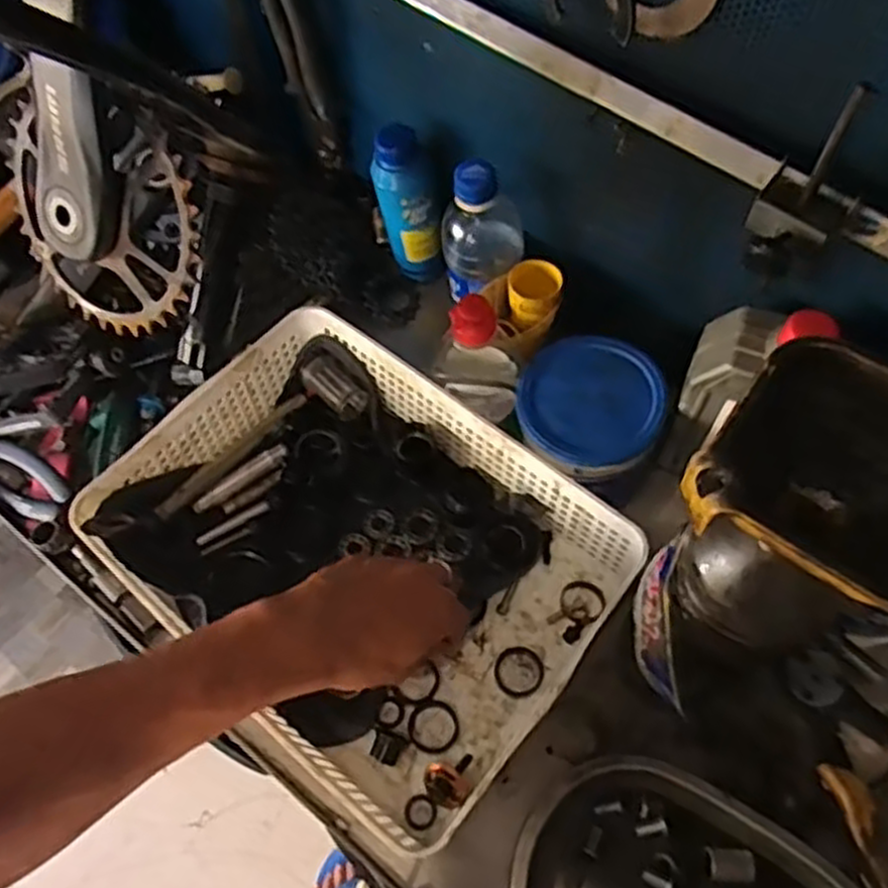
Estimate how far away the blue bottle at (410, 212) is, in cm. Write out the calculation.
Edges: (387, 124), (427, 282)
Physical span ≈ 13.5 cm
Apparent span = √((427 - 387)² + (282 - 124)²) = 163 px
Focal length ≈ 800 px
Depth = focal length · physical span / apparent span = 800 · 13.5 / 163 = 66.3 cm
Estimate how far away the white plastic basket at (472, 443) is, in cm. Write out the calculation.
Edges: (161, 420), (549, 710)
Physical span ≈ 34.5 cm
Apparent span = √((549 - 161)² + (710 - 420)²) = 484 px
Depth = focal length · physical span / apparent span = 800 · 34.5 / 484 = 57.0 cm
